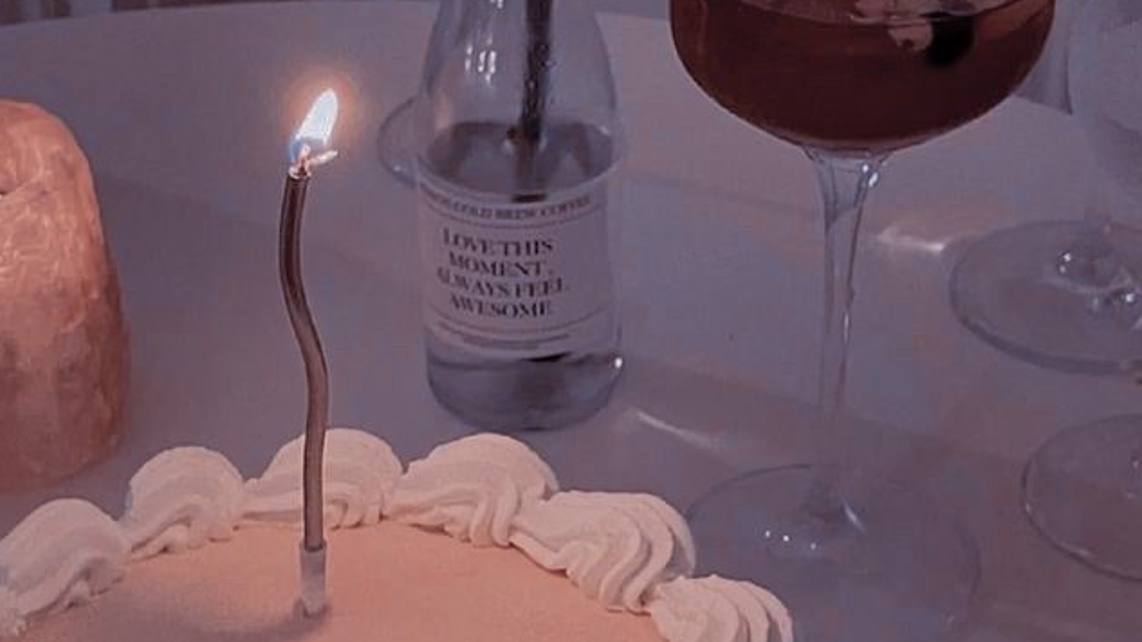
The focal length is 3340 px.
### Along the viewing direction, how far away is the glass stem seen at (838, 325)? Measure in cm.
Somewhere near 89.8 centimetres.

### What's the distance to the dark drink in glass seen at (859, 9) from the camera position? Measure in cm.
80.6 centimetres or so.

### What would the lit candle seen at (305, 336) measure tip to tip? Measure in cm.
Best guess, 11.1 centimetres.

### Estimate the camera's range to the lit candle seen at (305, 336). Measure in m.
Roughly 0.708 metres.

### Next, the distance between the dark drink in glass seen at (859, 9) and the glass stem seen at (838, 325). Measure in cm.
I'd say 11.4 centimetres.

